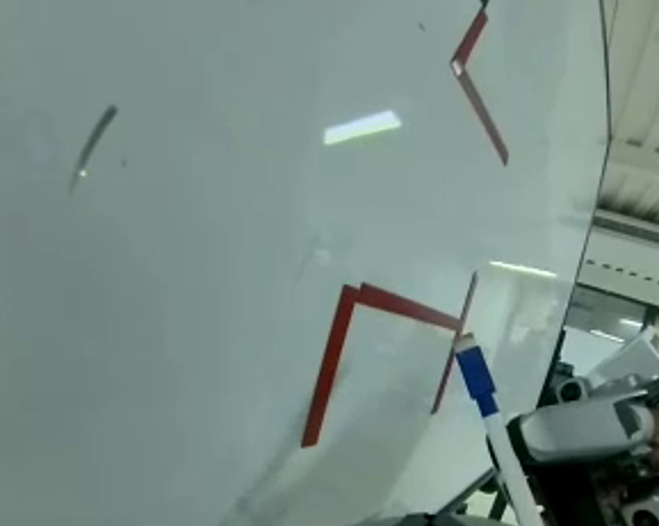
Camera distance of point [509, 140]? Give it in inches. approximately 10.4 inches
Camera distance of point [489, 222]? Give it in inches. approximately 10.3 inches
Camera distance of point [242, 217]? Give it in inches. approximately 4.7 inches
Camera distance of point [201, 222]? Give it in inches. approximately 4.4 inches
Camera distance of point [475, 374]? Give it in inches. approximately 5.7 inches
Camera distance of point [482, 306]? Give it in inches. approximately 11.3 inches
